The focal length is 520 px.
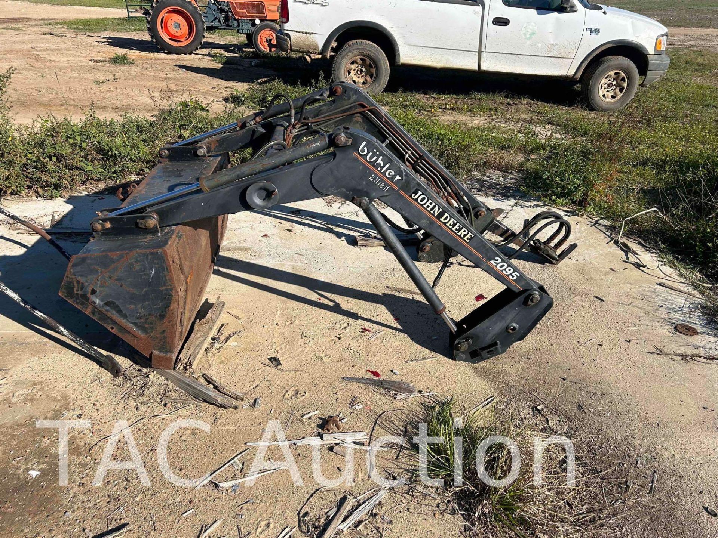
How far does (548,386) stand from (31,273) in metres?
4.21

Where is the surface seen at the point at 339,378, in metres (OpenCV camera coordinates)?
(-0.13, 0.74, 3.56)

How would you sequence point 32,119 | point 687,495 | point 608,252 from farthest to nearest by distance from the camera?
point 32,119 → point 608,252 → point 687,495

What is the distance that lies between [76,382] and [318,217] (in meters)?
3.04

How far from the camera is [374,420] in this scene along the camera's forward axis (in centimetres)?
324

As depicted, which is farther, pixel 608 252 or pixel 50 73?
pixel 50 73

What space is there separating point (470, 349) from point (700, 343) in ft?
6.37

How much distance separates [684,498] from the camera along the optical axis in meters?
2.89

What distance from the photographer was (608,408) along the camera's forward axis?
346 cm

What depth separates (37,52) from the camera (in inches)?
518

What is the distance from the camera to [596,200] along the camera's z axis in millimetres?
6215

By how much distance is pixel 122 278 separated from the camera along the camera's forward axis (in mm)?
3006

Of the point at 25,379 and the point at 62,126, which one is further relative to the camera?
the point at 62,126

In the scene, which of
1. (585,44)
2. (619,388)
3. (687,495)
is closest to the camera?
(687,495)

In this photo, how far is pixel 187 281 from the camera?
3281 mm

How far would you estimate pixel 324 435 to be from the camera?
10.2 feet

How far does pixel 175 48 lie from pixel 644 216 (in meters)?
12.8

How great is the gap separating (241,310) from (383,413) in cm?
153

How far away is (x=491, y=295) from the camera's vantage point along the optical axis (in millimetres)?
4602

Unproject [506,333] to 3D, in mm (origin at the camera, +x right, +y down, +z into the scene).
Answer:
(1028, 448, 3648)

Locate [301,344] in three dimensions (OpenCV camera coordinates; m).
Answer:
(-0.42, 0.55, 3.85)

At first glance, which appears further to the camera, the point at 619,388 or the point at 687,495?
the point at 619,388

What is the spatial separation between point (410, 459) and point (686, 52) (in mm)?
20274
